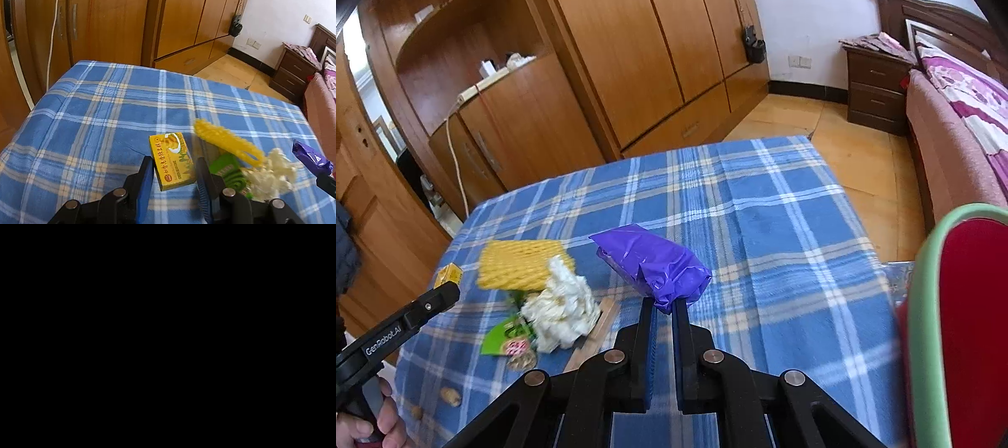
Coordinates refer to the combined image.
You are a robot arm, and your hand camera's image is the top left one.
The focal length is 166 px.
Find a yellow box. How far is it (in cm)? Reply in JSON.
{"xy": [172, 160], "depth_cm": 11.4}
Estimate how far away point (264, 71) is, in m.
1.907
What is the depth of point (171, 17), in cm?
69.2
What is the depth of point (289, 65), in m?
1.396
